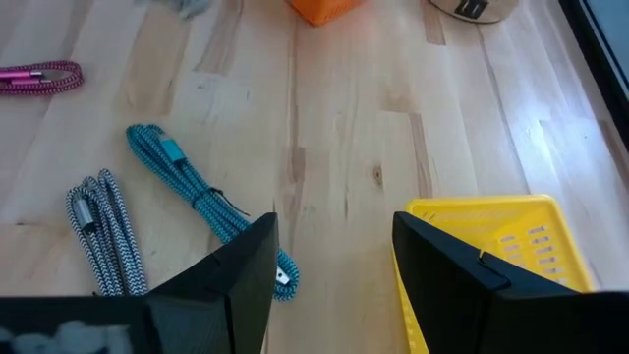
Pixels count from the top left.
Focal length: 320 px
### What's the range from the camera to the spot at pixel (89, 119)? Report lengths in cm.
24 cm

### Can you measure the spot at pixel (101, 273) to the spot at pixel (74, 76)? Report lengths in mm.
159 mm

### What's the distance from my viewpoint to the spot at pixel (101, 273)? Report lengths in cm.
20 cm

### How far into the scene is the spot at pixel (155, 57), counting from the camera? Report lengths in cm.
27 cm

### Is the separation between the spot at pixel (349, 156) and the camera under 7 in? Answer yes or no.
No

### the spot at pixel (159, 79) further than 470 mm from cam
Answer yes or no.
No

